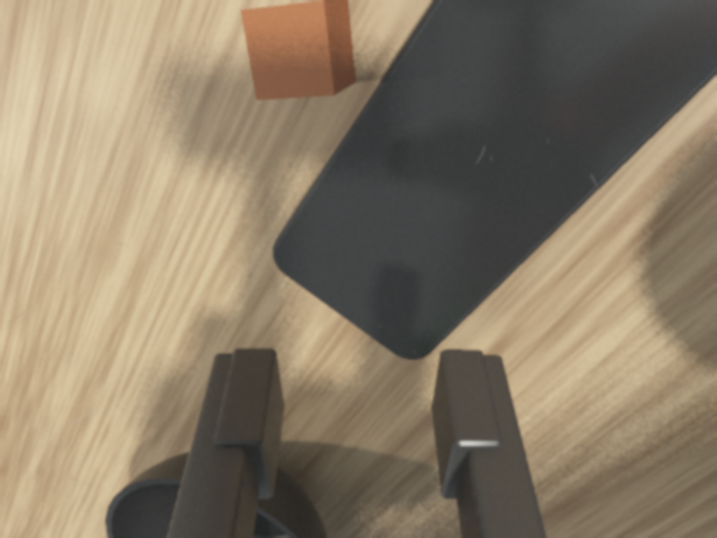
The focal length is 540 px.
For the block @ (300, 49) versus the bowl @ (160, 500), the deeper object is the bowl.
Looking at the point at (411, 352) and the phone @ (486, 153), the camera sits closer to the phone @ (486, 153).
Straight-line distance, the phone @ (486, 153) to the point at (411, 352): 0.077 metres.
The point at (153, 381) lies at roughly 0.251 metres from the camera.
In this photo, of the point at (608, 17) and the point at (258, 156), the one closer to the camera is the point at (608, 17).
